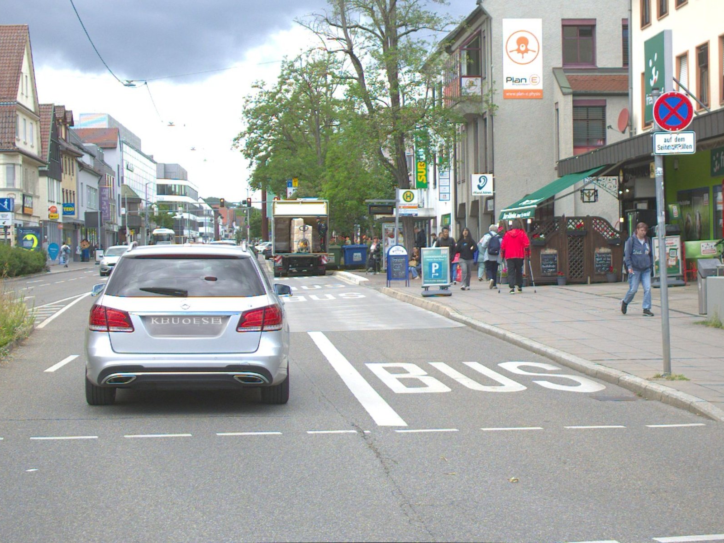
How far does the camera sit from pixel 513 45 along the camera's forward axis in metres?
58.7

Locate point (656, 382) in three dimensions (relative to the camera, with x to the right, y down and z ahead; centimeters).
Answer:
(296, 111, 1556)

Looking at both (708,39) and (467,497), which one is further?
(708,39)

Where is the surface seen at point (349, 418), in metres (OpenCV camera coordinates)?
(-0.11, 1.25, 13.20)

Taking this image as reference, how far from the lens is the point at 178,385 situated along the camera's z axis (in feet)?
42.0

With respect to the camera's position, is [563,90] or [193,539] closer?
[193,539]

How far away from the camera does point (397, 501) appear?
9077 mm

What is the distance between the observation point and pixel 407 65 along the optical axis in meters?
59.0

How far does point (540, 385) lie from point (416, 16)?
43.5 m

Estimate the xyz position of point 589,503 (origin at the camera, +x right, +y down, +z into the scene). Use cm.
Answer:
(132, 134, 899)

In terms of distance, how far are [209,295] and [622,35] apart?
4809 centimetres

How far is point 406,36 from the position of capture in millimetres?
59357

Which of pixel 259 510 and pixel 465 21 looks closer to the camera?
pixel 259 510

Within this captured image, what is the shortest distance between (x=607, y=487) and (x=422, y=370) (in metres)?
8.61

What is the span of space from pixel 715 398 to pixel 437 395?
106 inches

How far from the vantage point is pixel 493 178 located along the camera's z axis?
58751 millimetres

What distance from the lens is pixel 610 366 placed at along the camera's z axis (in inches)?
687

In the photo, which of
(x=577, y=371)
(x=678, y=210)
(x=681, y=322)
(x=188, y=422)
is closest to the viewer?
(x=188, y=422)

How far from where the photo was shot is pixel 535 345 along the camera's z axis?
22025mm

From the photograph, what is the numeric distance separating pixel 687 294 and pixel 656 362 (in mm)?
14407

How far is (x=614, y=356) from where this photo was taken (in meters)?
18.7

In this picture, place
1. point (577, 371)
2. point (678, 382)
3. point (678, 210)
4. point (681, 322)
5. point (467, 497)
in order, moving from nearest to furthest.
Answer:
point (467, 497), point (678, 382), point (577, 371), point (681, 322), point (678, 210)

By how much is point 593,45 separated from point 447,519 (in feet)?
171
